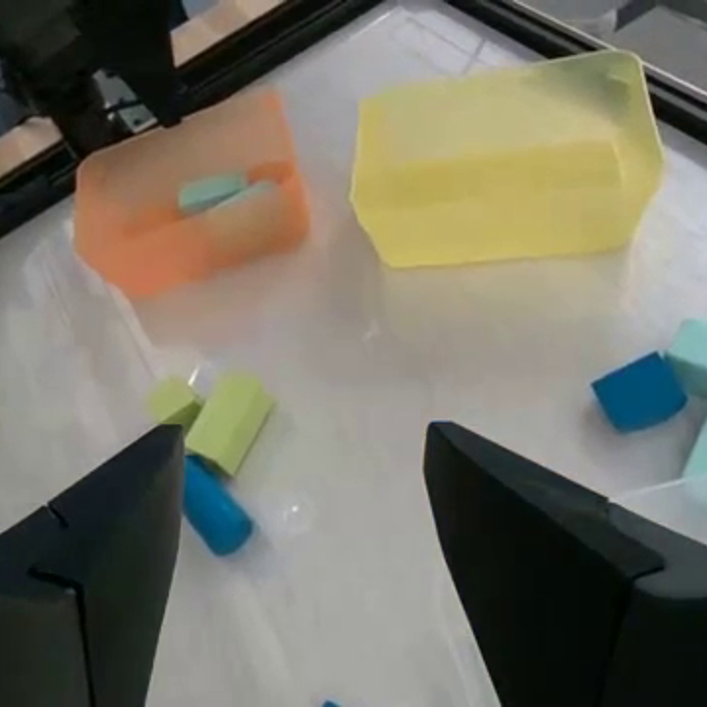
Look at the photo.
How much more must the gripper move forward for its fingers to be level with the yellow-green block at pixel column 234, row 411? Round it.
28 centimeters

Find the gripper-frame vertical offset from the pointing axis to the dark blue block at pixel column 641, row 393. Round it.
down 9 centimeters

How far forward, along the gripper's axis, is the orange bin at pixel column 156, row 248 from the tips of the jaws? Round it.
40 centimeters

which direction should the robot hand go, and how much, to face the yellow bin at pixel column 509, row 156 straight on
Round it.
right 18 centimeters, up 2 centimeters

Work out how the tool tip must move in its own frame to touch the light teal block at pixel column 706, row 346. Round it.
right 23 centimeters, down 6 centimeters, forward 22 centimeters

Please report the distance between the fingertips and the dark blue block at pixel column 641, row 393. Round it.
31 centimeters

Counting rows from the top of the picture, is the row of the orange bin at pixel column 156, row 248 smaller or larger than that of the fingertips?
smaller

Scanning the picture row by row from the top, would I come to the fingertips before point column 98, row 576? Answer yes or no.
yes

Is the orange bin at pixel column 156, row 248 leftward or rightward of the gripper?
left

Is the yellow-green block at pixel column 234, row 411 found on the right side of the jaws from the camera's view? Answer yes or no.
no

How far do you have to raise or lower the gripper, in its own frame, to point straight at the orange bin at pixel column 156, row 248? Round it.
down 4 centimeters

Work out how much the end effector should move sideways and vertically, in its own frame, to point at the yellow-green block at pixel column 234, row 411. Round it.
left 3 centimeters, down 13 centimeters

